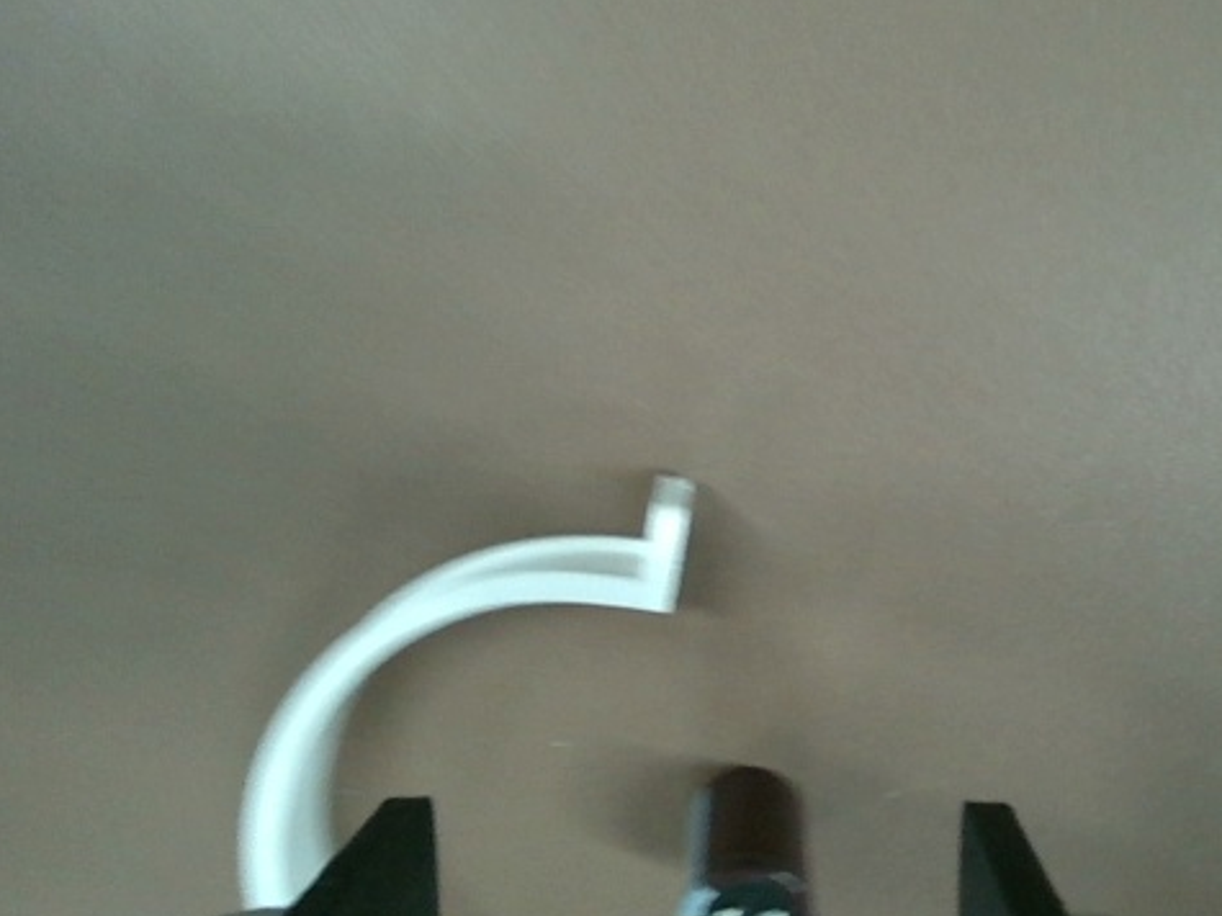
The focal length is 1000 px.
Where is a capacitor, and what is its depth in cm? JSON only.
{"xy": [752, 868], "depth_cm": 21.5}
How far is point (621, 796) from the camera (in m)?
0.257
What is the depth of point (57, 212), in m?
0.230
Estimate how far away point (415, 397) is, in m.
0.237
